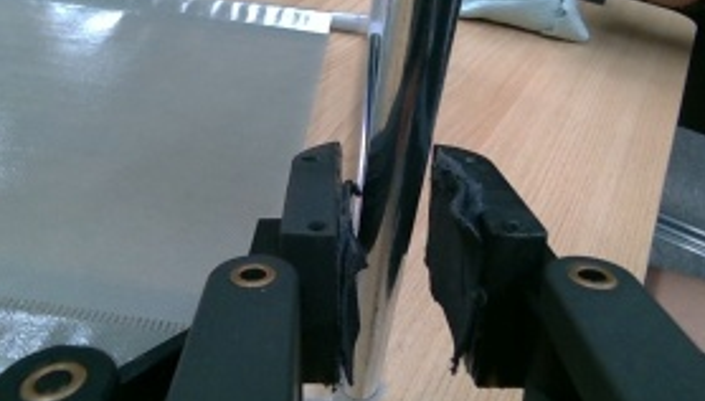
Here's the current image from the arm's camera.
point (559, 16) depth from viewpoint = 37.3 cm
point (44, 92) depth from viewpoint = 25.7 cm
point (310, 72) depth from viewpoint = 30.2 cm
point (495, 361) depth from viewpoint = 8.5 cm
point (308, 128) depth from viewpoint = 26.1 cm
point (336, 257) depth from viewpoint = 7.8 cm
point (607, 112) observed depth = 30.8 cm
